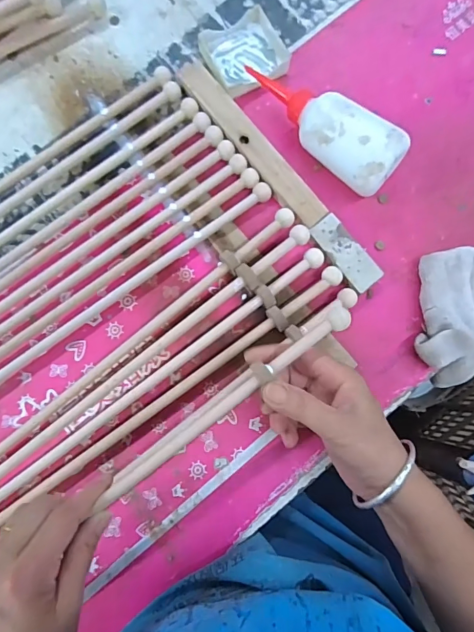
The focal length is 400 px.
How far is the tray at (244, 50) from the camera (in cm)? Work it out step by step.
Edges: (209, 69), (279, 35)
True span ≈ 8.3 cm
Span in the image = √((279 - 209)² + (69 - 35)²) = 78 px
Depth = focal length · true span / span in the image = 400 · 8.3 / 78 = 42.6 cm
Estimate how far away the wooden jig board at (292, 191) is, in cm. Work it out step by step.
Edges: (184, 65), (372, 285)
True span ≈ 29.3 cm
Span in the image = √((372 - 184)² + (285 - 65)²) = 289 px
Depth = focal length · true span / span in the image = 400 · 29.3 / 289 = 40.6 cm
